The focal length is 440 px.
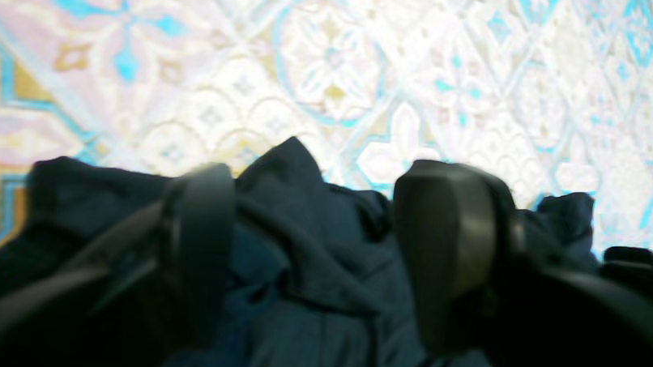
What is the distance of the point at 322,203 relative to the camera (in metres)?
0.259

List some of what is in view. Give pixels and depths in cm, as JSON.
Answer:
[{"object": "table", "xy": [337, 45], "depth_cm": 29.2}]

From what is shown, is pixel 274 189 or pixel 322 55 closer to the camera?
pixel 274 189

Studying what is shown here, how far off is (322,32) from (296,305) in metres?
0.170

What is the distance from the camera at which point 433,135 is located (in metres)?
0.333

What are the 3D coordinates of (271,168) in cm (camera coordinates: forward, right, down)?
(24.3, -3.0, -0.8)

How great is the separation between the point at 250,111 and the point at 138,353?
189 mm

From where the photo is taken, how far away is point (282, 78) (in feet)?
0.873

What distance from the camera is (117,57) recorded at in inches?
8.56

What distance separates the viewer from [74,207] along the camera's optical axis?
0.609ft

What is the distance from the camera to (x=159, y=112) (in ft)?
0.737

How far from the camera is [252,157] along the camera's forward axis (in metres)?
0.247

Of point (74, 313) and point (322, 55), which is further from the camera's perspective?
point (322, 55)

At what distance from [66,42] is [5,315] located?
18.2 cm

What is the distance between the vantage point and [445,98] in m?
0.344

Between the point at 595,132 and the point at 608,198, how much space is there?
0.247 ft

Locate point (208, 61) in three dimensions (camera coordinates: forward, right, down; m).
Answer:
(0.243, -0.063, -0.064)

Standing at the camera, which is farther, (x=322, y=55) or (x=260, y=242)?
(x=322, y=55)
